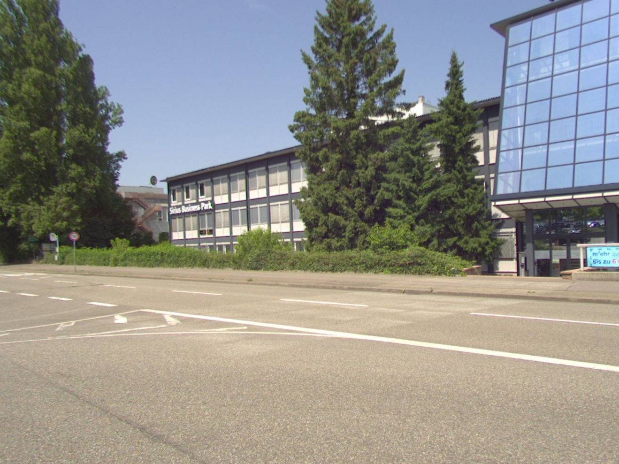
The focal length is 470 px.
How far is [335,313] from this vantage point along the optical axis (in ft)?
36.0

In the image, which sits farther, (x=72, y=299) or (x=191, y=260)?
(x=191, y=260)

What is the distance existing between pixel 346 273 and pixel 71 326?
43.6 ft

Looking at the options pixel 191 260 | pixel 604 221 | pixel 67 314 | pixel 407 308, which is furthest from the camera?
pixel 191 260

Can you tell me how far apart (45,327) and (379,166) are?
2121 centimetres

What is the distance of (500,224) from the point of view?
96.3ft

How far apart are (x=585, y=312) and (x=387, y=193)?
15.8m

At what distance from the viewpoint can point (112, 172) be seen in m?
69.5

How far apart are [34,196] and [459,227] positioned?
185 feet

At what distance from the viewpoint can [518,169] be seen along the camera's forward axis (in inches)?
964

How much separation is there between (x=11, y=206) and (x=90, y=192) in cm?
775

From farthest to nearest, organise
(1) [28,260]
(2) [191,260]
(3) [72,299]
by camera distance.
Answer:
(1) [28,260] > (2) [191,260] > (3) [72,299]

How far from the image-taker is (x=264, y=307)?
42.0ft

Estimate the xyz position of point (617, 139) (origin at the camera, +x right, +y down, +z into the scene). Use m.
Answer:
(14.64, -4.28, 21.22)

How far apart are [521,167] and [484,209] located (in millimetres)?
3158

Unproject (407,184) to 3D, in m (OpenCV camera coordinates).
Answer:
(5.19, -2.45, 24.46)

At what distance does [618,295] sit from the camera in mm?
11908

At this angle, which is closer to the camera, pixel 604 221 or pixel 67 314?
pixel 67 314

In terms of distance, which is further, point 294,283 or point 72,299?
point 294,283

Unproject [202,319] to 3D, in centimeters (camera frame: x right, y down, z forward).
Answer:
(-237, 190, 1063)

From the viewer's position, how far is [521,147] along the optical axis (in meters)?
24.8

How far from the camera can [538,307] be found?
11208mm

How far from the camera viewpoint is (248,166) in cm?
4859
